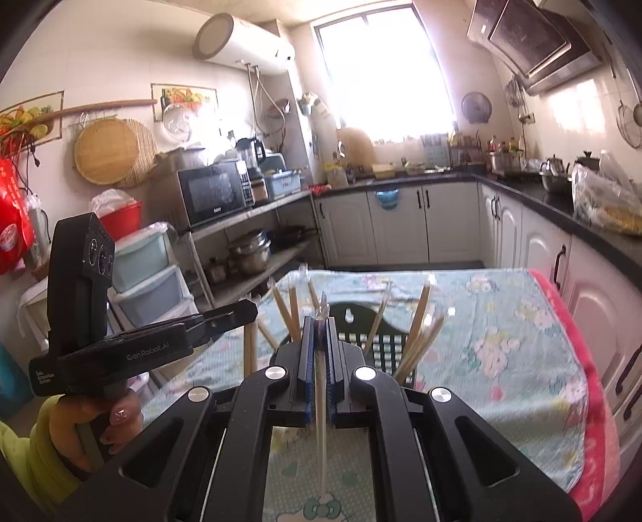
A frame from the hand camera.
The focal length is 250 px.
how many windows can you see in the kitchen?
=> there is one window.
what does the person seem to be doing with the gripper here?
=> they seem to be using the gripper to handle chopsticks at a basket on the table.
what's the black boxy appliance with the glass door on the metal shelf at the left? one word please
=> microwave
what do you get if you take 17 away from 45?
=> 45 minus 17 is 28.
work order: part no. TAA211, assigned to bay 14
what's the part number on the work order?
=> it's TAA211
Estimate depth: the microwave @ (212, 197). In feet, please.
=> 3.5 feet
